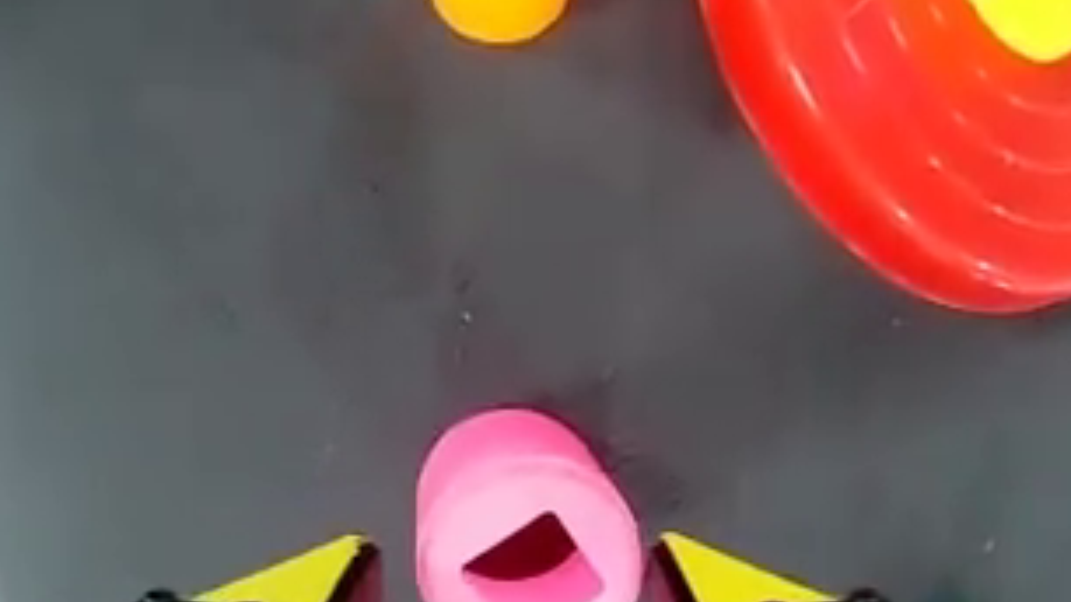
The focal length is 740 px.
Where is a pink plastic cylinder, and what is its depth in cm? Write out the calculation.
Pixel: (526, 533)
Opposite edges: (418, 542), (638, 542)
Size in the image = 638 - 418 = 220 px
Actual size ≈ 3.3 cm
Distance from the camera = focal length * actual size / size in the image = 740 * 3.3 / 220 = 11.1 cm
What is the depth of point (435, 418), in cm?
16.0
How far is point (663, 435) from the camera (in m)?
0.16
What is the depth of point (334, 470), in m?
0.16
